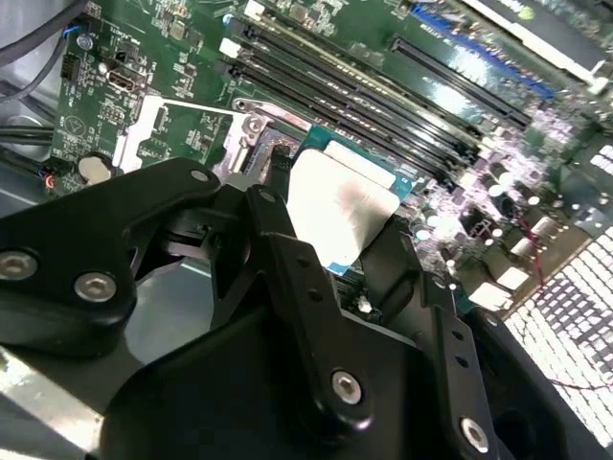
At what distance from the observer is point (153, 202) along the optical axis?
0.087m

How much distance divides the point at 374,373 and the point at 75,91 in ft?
0.755

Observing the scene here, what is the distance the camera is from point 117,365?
6.3 centimetres

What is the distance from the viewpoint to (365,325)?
88 millimetres

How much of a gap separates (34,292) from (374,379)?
60 mm

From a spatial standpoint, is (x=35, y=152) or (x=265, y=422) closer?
(x=265, y=422)

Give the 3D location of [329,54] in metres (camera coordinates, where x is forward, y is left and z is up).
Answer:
(0.200, -0.013, 0.092)

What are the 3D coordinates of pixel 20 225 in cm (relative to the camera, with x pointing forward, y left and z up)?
(6.5, 4.9, 0.0)

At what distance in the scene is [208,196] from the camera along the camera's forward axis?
10.2 centimetres

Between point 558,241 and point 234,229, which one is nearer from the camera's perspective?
point 234,229

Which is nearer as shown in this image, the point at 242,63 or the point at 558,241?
the point at 242,63

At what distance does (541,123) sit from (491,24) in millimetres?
110

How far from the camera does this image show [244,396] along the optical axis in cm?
6.0

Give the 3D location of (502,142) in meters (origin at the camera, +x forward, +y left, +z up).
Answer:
(0.224, -0.117, 0.051)

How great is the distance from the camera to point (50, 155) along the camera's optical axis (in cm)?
23.9

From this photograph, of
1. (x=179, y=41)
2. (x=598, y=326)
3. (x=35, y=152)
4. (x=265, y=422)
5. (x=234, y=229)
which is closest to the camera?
(x=265, y=422)

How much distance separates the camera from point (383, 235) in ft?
0.489

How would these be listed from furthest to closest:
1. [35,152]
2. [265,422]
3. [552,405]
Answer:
[35,152], [552,405], [265,422]

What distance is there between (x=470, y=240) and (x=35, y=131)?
0.969ft

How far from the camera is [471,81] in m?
0.206

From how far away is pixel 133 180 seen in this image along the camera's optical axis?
9.1 cm
